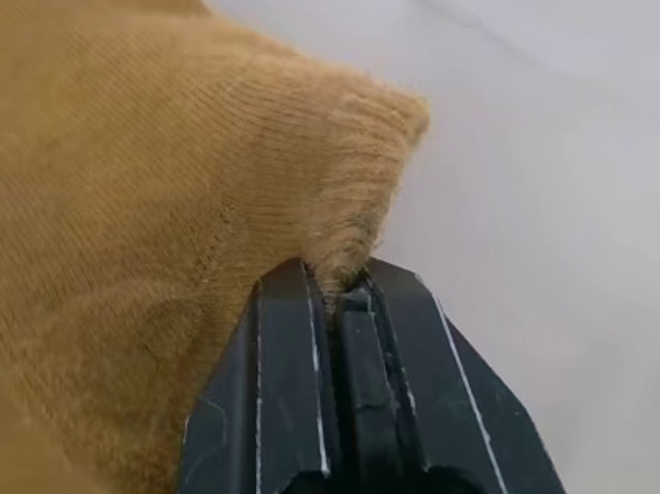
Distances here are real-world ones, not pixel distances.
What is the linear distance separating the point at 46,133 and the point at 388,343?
7.8 cm

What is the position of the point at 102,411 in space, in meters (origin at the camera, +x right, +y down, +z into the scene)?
(-0.032, 0.023, 0.089)

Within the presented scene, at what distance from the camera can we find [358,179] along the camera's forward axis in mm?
96

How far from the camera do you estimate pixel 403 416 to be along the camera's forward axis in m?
0.064

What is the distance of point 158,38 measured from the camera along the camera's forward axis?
0.121 metres

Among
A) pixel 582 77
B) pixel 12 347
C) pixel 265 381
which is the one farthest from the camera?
pixel 582 77

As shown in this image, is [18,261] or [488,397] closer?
[488,397]

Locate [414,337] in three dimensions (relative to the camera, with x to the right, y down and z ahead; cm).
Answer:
(0.9, 1.0, 7.1)

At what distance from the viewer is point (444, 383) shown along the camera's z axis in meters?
0.066

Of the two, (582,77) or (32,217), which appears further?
(582,77)

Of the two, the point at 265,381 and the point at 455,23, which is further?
the point at 455,23

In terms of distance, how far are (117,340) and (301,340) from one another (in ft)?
0.118

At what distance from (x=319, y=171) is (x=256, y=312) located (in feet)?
0.101

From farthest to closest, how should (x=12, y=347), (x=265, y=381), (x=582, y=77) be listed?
1. (x=582, y=77)
2. (x=12, y=347)
3. (x=265, y=381)

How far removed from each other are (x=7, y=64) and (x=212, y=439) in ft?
0.314

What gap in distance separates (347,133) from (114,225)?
0.133 feet

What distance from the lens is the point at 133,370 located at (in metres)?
0.091

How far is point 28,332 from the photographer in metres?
0.093

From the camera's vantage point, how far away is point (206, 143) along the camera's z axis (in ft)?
0.351

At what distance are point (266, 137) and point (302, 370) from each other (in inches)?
1.88

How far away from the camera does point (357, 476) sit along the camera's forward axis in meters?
0.063

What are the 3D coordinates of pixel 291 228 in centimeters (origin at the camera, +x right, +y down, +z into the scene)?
(-0.6, -0.3, 9.9)

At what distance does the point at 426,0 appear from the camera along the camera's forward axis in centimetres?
28.3
